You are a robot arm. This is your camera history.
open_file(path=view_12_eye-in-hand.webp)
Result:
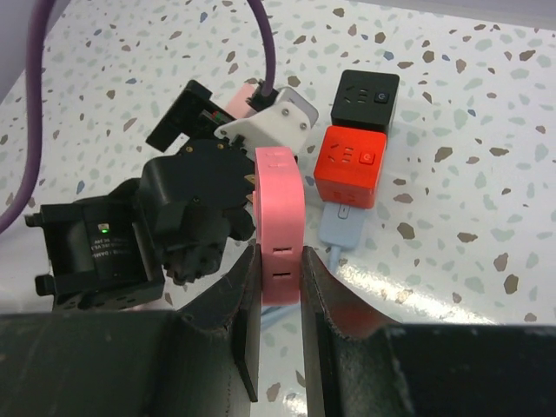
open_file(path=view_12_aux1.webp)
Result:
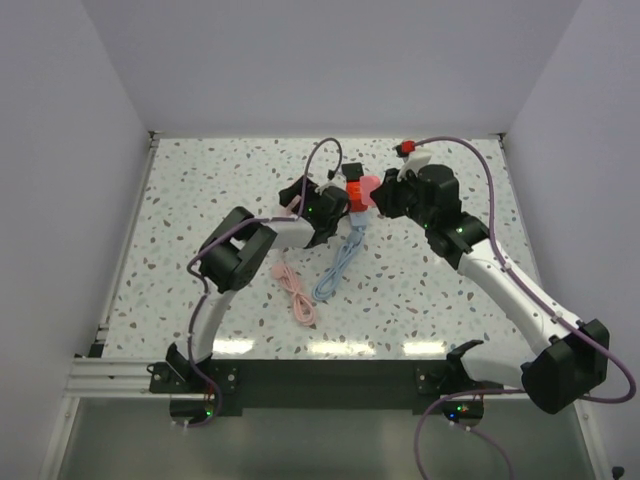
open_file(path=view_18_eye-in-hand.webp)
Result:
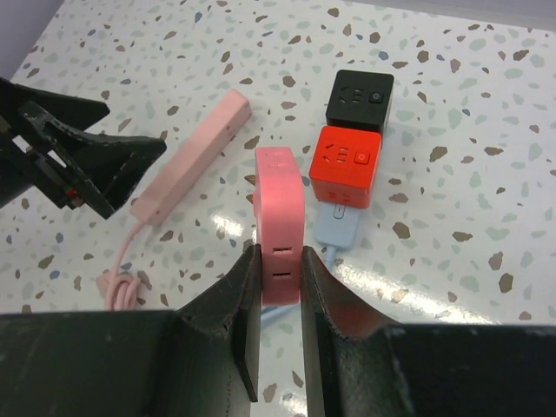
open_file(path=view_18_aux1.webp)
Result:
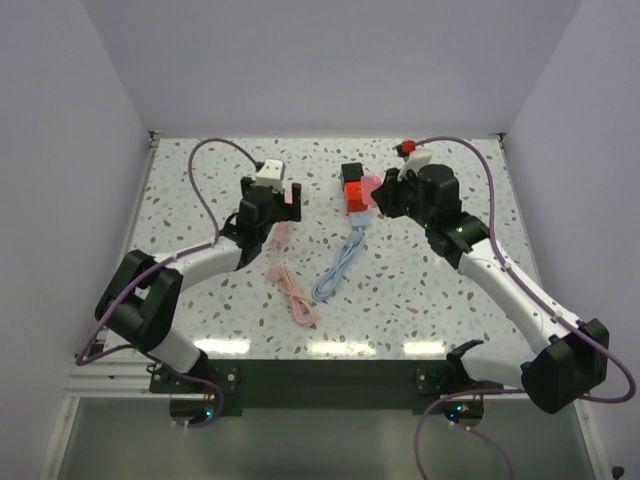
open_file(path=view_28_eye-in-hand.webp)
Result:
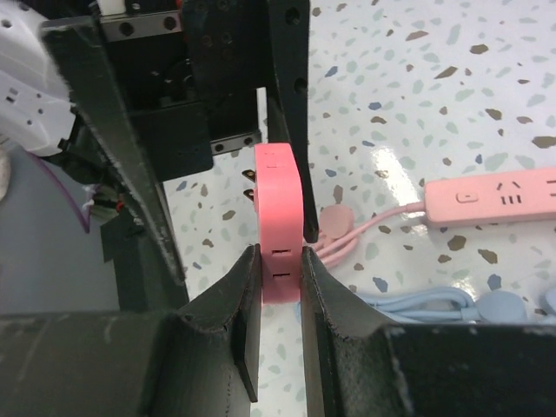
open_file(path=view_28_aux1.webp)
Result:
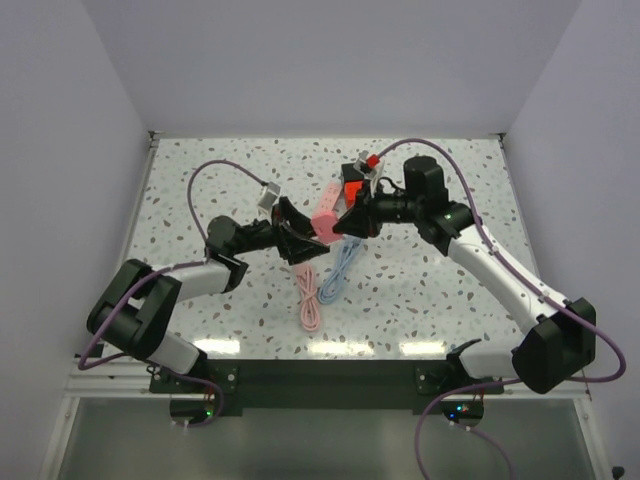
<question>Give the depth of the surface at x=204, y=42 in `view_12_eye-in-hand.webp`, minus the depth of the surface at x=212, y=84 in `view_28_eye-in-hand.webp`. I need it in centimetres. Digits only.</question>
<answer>34.8</answer>
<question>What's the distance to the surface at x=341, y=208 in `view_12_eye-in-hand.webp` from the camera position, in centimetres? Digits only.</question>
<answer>37.2</answer>
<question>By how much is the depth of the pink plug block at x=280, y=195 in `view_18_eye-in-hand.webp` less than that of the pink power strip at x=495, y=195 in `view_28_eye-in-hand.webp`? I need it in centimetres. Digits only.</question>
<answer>19.4</answer>
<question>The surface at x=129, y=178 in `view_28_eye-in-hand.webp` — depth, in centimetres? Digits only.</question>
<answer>15.4</answer>
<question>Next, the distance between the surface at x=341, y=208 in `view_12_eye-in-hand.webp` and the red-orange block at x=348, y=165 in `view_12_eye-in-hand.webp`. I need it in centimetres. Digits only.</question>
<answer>6.4</answer>
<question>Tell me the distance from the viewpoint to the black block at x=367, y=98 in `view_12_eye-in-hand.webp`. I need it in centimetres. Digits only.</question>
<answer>34.0</answer>
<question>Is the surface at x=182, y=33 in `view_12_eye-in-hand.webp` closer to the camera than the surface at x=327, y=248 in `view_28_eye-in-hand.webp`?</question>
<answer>no</answer>
